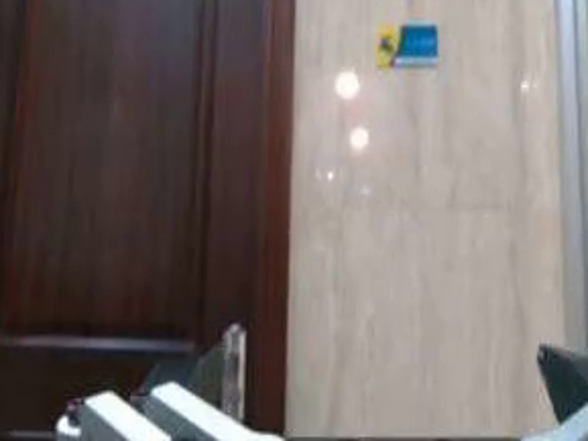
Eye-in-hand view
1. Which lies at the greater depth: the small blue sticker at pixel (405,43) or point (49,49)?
point (49,49)
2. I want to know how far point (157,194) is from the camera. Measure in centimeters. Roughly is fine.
135 centimeters
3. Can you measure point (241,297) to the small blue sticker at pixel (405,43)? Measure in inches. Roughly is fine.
19 inches
